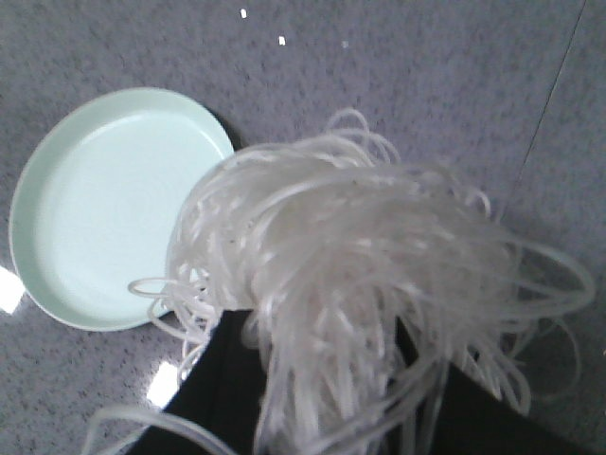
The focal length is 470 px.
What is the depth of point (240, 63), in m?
0.39
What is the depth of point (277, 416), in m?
0.08
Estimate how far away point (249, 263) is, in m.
0.14
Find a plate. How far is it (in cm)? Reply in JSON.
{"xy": [104, 185], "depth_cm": 37.6}
